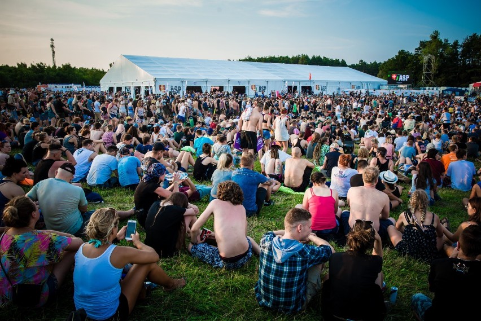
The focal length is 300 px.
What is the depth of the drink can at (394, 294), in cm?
302.5
